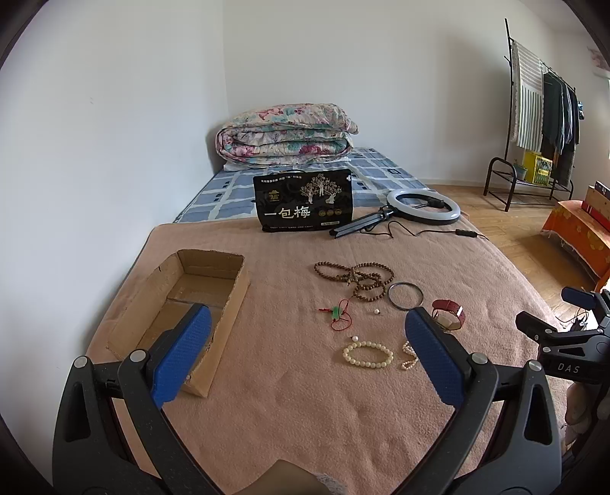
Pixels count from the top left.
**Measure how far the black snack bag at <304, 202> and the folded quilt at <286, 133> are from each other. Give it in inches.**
28.4

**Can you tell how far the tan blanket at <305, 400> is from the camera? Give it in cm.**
25.1

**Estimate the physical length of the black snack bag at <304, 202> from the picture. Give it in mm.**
240

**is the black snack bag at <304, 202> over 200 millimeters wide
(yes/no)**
no

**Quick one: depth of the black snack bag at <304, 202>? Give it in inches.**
22.3

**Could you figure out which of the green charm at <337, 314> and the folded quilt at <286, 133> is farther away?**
folded quilt

